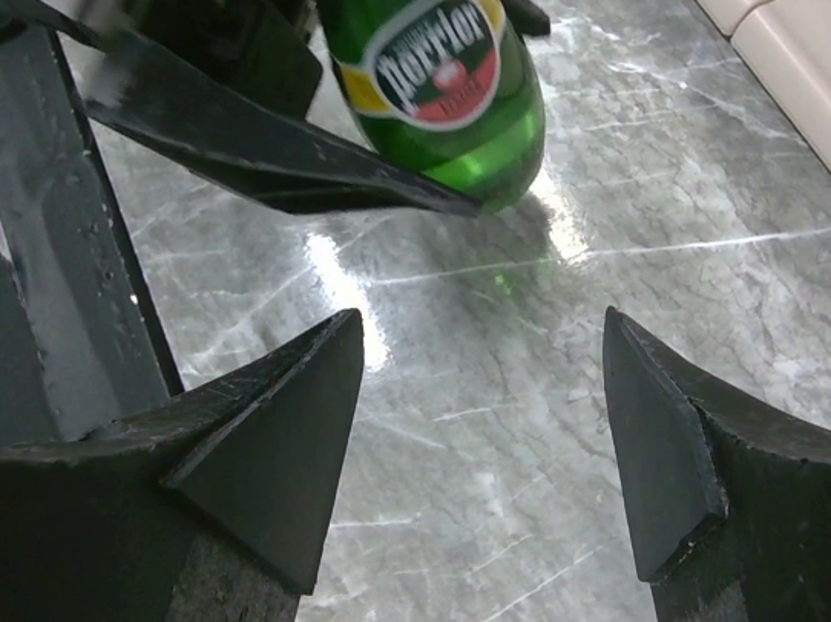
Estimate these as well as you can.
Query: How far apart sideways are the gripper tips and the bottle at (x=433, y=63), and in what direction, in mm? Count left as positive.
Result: 14
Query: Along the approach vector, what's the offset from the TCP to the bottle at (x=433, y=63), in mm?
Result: 64
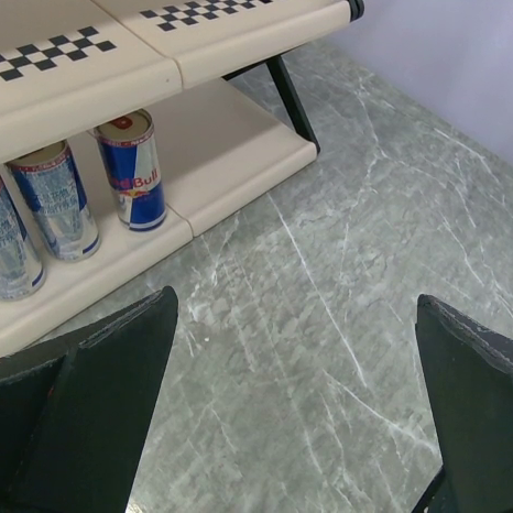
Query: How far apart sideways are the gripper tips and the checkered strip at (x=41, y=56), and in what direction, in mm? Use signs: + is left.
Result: 200
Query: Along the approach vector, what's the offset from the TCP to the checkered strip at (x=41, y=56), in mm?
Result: 232
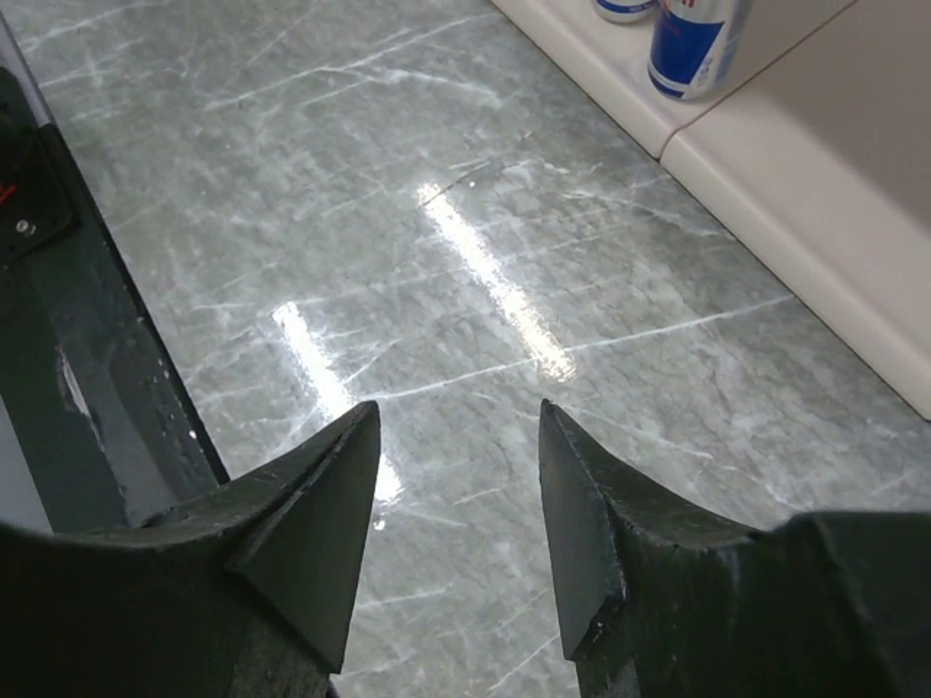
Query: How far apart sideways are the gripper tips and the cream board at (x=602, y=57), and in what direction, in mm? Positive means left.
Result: -92
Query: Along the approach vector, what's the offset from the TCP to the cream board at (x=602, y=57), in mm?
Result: 333
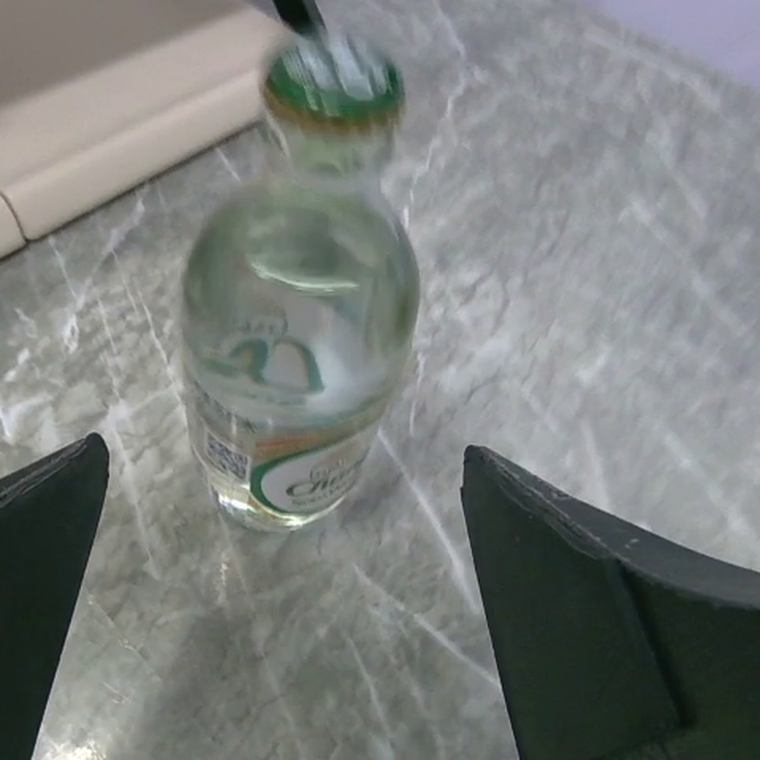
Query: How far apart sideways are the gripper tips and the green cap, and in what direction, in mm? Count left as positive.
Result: -9
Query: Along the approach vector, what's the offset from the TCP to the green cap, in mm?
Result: 33
